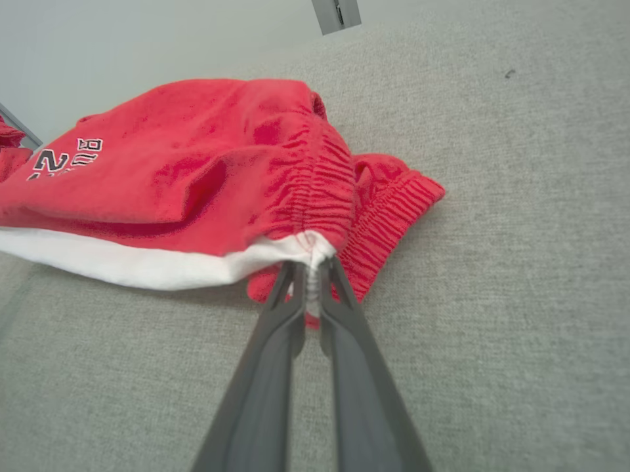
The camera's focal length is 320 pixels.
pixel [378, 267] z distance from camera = 5 in
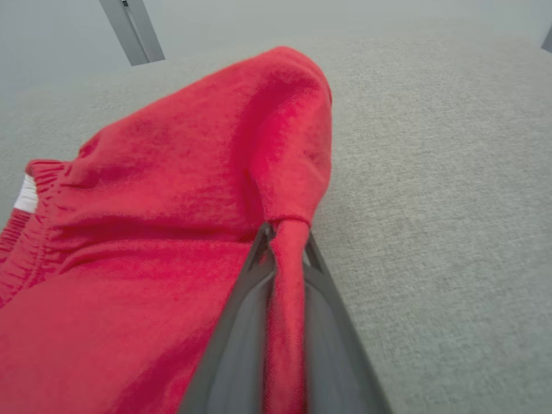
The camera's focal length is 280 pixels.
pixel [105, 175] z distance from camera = 4 in
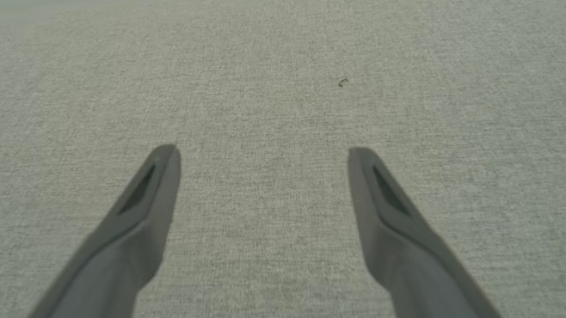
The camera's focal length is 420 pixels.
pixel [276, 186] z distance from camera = 8 in
